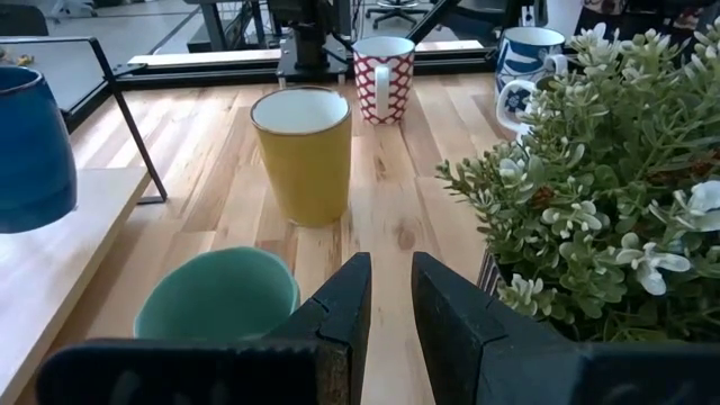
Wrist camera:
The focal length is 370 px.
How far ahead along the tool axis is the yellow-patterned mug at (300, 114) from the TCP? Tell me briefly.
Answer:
About 266 millimeters.
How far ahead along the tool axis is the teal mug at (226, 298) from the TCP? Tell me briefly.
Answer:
About 111 millimeters.
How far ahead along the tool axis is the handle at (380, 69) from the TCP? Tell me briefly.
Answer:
About 397 millimeters.
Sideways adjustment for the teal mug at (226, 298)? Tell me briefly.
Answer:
Probably 102 millimeters to the left.
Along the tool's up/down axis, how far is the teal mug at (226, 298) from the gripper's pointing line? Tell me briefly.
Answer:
86 millimeters down in the tool frame.
